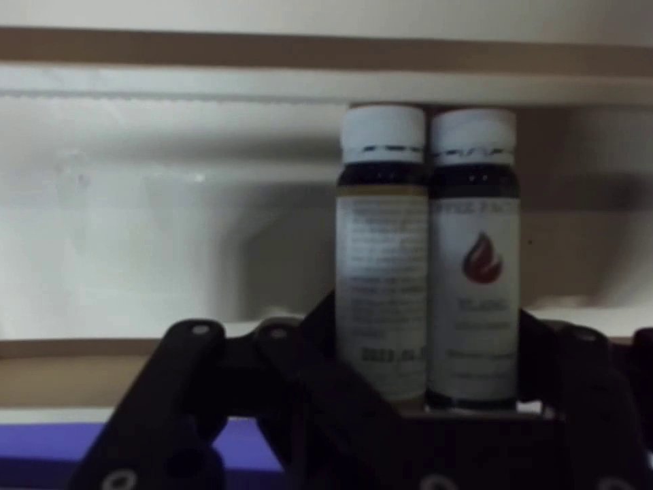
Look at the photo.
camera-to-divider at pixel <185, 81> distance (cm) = 11
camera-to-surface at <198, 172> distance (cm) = 14
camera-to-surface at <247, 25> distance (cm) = 13
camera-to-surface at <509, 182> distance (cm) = 12
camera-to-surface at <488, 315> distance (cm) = 12
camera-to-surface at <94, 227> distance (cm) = 15
